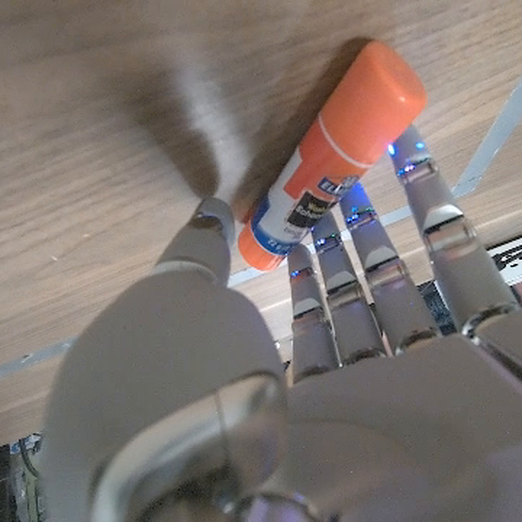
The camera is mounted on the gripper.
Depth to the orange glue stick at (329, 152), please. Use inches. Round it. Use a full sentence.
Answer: From the lens, the orange glue stick at (329, 152) is about 5 in away.
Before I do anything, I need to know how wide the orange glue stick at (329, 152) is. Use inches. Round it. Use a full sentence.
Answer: The orange glue stick at (329, 152) is approximately 1 in in width.
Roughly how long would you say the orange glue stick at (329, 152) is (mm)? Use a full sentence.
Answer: The longest measurement of the orange glue stick at (329, 152) is around 102 mm.
